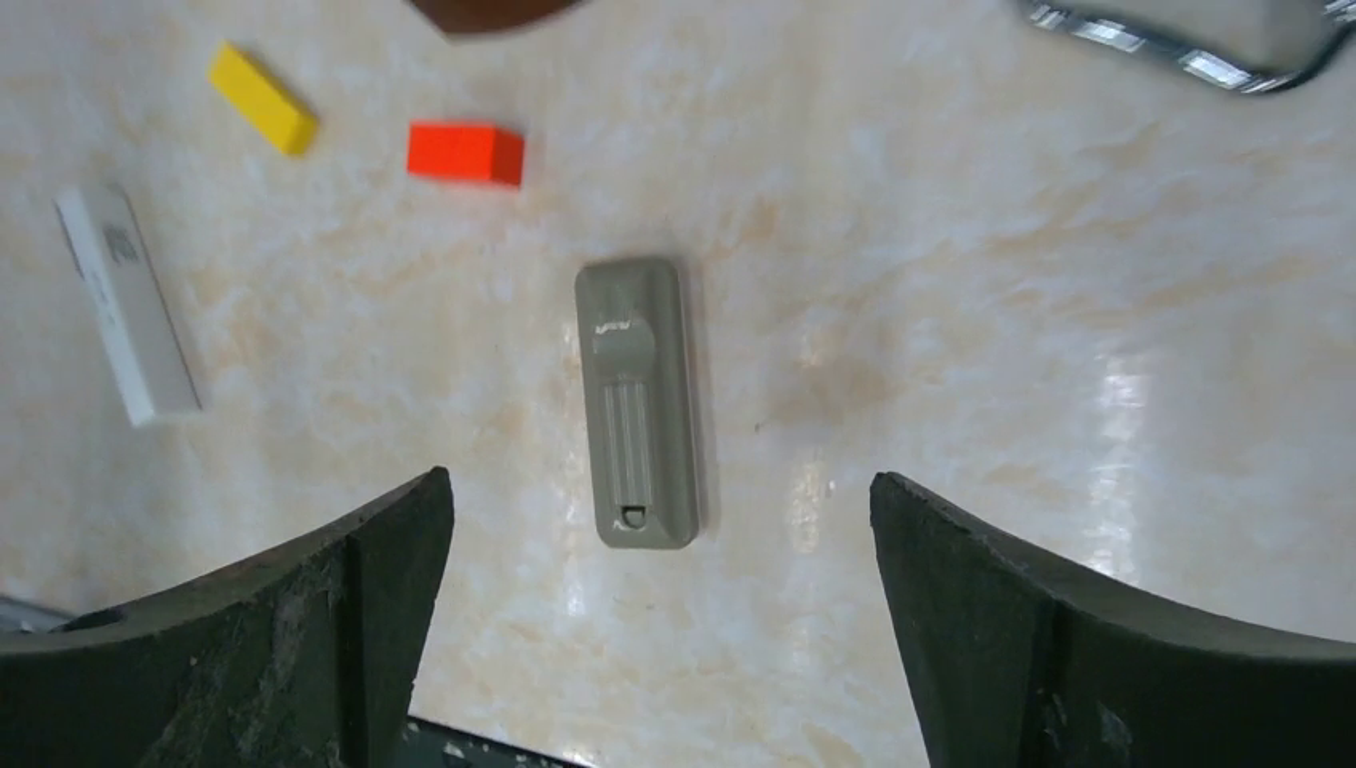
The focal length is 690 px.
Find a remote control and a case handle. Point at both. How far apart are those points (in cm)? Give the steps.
Remote control: pixel (638, 400), depth ≈ 31.7 cm
Case handle: pixel (1214, 66), depth ≈ 23.9 cm
Offset in the image plane ≈ 23.7 cm
Depth offset = 31.7 − 23.9 = 7.8 cm
Distance = √(offset in the image plane² + depth offset²) = √(23.7² + 7.8²) = 25.0 cm
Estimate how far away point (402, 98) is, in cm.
36.5
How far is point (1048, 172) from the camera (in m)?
0.264
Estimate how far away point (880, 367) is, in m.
0.291
